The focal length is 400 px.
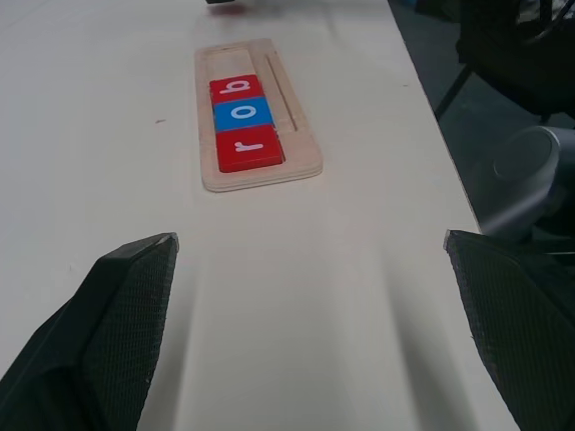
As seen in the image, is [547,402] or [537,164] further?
[537,164]

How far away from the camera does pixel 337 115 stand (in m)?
0.238

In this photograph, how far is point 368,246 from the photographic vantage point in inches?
6.70

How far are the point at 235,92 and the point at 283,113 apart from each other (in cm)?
3.7

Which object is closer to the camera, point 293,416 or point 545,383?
point 545,383

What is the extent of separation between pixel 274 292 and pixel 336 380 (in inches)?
1.59

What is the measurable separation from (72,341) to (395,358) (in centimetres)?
10.9

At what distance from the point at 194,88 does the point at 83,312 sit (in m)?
0.228

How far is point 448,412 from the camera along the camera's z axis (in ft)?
0.406

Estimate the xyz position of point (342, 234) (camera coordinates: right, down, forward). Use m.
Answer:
(0.024, 0.008, 0.175)

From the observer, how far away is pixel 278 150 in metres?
0.208

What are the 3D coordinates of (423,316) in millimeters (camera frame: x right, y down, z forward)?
(50, 37, 147)

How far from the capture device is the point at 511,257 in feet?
0.255

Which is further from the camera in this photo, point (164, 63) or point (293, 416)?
point (164, 63)

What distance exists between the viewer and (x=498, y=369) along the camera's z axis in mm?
81

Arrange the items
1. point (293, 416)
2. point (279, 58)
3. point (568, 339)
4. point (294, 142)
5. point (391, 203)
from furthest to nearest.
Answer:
point (279, 58) → point (294, 142) → point (391, 203) → point (293, 416) → point (568, 339)

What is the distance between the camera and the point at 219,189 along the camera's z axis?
197 millimetres

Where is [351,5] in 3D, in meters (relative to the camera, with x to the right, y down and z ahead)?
(0.058, -0.193, 0.355)

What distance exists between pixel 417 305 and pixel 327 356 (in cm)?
4.0

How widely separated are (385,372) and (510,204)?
0.276m

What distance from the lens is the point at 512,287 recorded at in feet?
0.250

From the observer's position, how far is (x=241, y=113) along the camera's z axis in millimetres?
233

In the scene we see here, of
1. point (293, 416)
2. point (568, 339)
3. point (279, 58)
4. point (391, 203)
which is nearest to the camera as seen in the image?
point (568, 339)
